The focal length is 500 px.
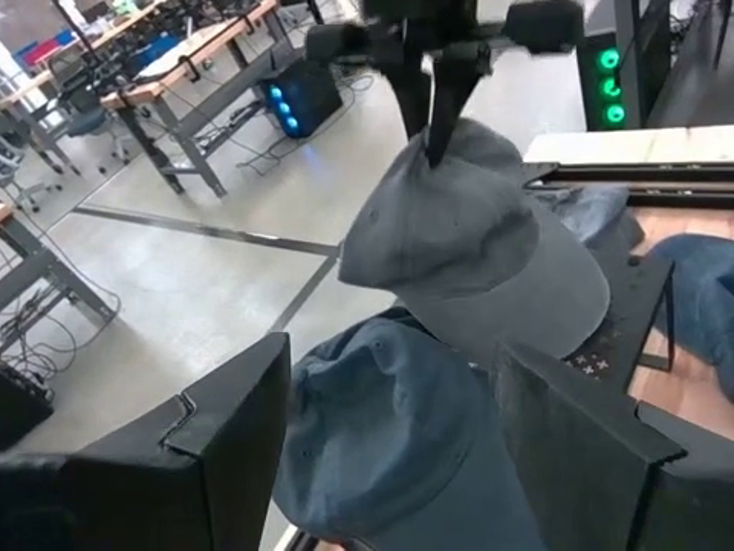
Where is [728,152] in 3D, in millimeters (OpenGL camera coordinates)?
(503, 172, -705)

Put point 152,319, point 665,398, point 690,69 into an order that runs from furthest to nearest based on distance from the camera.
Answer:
1. point 152,319
2. point 690,69
3. point 665,398

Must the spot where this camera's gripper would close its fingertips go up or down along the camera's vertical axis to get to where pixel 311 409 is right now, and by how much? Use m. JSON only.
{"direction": "down", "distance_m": 0.089}

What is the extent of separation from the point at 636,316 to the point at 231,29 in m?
3.54

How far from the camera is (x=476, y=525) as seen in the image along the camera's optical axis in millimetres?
318

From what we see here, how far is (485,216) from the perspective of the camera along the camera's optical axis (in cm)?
37.0

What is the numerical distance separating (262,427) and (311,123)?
144.16 inches

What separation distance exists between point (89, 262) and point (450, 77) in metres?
3.82

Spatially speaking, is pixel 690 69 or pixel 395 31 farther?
pixel 690 69

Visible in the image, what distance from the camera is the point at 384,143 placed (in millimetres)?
3015

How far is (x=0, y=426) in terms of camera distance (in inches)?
91.64

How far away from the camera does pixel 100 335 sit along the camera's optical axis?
2.77 metres

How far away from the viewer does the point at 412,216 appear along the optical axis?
0.36 m

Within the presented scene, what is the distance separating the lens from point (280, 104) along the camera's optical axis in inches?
135.87

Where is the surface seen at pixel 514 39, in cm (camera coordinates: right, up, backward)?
(9.4, 15.1, -32.0)

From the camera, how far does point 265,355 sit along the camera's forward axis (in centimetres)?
9.3

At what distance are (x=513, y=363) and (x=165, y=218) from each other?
12.566 ft

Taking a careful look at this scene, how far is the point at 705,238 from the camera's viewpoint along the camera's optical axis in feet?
1.94

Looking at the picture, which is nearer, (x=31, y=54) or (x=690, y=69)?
(x=690, y=69)

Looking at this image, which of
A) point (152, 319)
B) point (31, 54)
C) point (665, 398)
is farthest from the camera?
point (31, 54)

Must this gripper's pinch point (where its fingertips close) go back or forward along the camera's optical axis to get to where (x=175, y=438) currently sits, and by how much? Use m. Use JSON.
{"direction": "back", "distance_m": 0.048}

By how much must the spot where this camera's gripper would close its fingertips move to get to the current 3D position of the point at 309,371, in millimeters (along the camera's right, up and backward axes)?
(-53, -59, -299)

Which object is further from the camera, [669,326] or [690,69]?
[690,69]

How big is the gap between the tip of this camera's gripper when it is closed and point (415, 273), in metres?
0.27

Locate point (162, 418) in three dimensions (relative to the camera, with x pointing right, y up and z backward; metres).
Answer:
(-0.028, -0.020, -0.067)

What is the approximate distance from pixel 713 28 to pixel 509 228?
2.58 m

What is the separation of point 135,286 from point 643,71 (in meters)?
2.82
